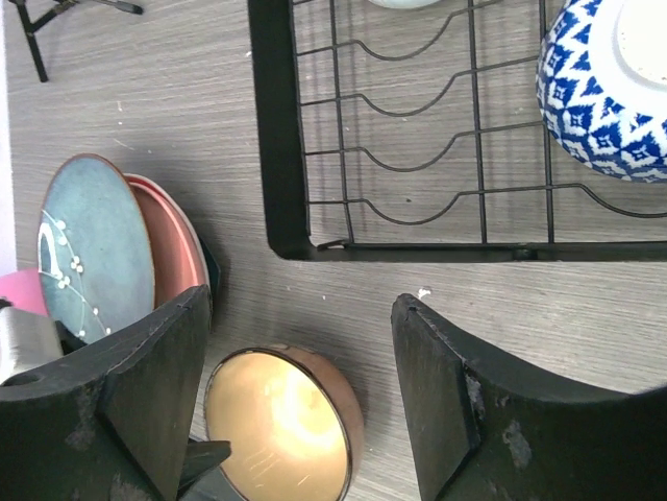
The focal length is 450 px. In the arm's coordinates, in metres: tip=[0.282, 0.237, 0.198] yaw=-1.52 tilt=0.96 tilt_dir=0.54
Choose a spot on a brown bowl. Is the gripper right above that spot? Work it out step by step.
Brown bowl: at (281, 407)
Spot straight below the gripper: (439, 266)
Error right in the picture: about -0.149 m
Error up in the picture: about -0.137 m
Picture right, in the arm's axes = (cos(yaw), sin(yaw)) = (cos(-1.52), sin(-1.52)) = (0.051, -0.999)
Picture up, in the arm's axes = (-sin(yaw), cos(yaw)) = (0.999, 0.051)
Move = error right * picture right + error up * picture up = -0.149 * (0.051, -0.999) + (-0.137) * (0.999, 0.051) = (-0.144, 0.142) m
New position = tip + move = (0.282, 0.237) + (-0.144, 0.142) = (0.138, 0.379) m
Distance to move = sqrt((-0.144)^2 + 0.142^2) = 0.202 m
Lined up (within 0.02 m)? 0.202 >= 0.02, so no
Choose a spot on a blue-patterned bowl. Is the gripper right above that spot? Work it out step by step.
Blue-patterned bowl: at (641, 80)
Spot straight below the gripper: (439, 266)
Error right in the picture: about 0.093 m
Error up in the picture: about 0.083 m
Picture right, in the arm's axes = (cos(yaw), sin(yaw)) = (cos(-1.52), sin(-1.52)) = (0.051, -0.999)
Picture up, in the arm's axes = (-sin(yaw), cos(yaw)) = (0.999, 0.051)
Move = error right * picture right + error up * picture up = 0.093 * (0.051, -0.999) + 0.083 * (0.999, 0.051) = (0.088, -0.089) m
New position = tip + move = (0.282, 0.237) + (0.088, -0.089) = (0.370, 0.148) m
Distance to move = sqrt(0.088^2 + (-0.089)^2) = 0.125 m
Lined up (within 0.02 m)? 0.125 >= 0.02, so no
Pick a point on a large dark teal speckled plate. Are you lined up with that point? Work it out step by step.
Large dark teal speckled plate: at (95, 251)
Spot straight below the gripper: (439, 266)
Error right in the picture: about -0.335 m
Error up in the picture: about -0.004 m
Picture right, in the arm's axes = (cos(yaw), sin(yaw)) = (cos(-1.52), sin(-1.52)) = (0.051, -0.999)
Picture up, in the arm's axes = (-sin(yaw), cos(yaw)) = (0.999, 0.051)
Move = error right * picture right + error up * picture up = -0.335 * (0.051, -0.999) + (-0.004) * (0.999, 0.051) = (-0.021, 0.334) m
New position = tip + move = (0.282, 0.237) + (-0.021, 0.334) = (0.261, 0.571) m
Distance to move = sqrt((-0.021)^2 + 0.334^2) = 0.335 m
Lined up (within 0.02 m)? 0.335 >= 0.02, so no
